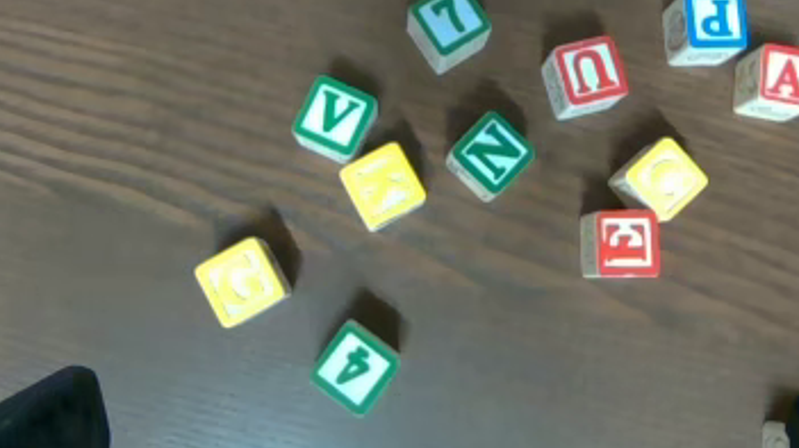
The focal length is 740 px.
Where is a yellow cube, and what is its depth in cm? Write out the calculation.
Position in the image: (656, 183)
Edges: (636, 204), (686, 154)
Apparent span = sqrt((686 - 636)^2 + (204 - 154)^2) = 71 px
Real span: about 3.4 cm
Distance from the camera = focal length * real span / apparent span = 740 * 3.4 / 71 = 35.4 cm
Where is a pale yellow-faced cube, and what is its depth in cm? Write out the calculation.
Position in the image: (379, 176)
Edges: (365, 154), (400, 216)
Apparent span = sqrt((400 - 365)^2 + (216 - 154)^2) = 71 px
Real span: about 3.2 cm
Distance from the camera = focal length * real span / apparent span = 740 * 3.2 / 71 = 33.4 cm
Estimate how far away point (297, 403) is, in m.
0.34
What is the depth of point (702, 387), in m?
0.36
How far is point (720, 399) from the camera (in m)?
0.36
